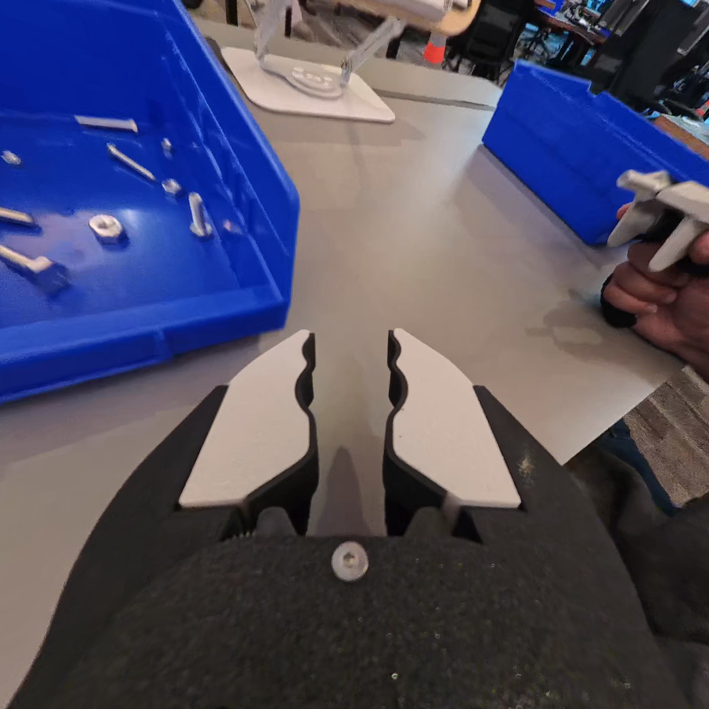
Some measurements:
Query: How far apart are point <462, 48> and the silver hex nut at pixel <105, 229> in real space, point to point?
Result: about 326.6 centimetres
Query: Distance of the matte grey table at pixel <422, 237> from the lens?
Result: about 32.1 centimetres
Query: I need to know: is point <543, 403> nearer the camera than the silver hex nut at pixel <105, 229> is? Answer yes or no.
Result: no
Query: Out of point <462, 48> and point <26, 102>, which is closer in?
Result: point <26, 102>
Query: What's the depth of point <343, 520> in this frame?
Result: about 16.2 centimetres
